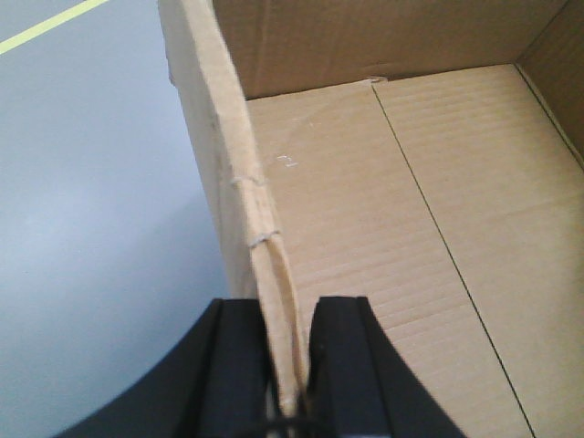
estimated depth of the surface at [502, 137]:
371 mm
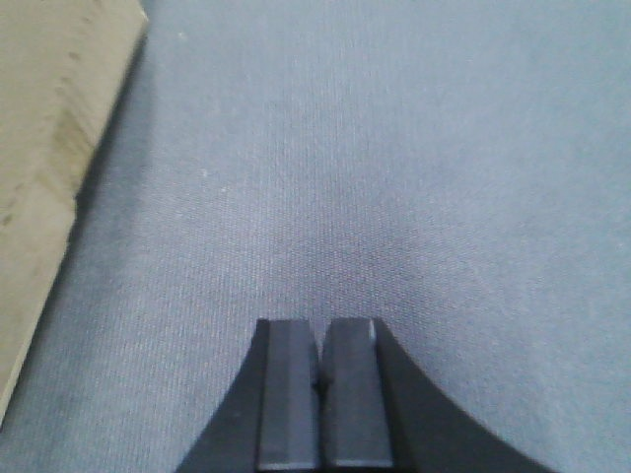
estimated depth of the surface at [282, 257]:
277 mm
